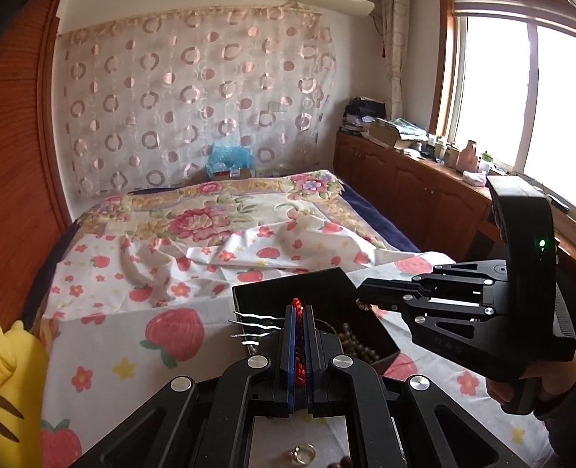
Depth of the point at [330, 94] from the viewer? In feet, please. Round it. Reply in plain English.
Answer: It's 6 feet away.
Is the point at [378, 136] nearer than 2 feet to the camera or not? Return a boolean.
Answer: false
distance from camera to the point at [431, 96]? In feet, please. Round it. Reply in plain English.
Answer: It's 5 feet away.
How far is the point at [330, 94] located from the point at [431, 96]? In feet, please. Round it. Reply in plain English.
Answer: ~3 feet
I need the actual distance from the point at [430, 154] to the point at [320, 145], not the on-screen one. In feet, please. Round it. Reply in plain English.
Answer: I get 3 feet.
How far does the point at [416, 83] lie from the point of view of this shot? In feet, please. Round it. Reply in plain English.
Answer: The depth is 5 feet.
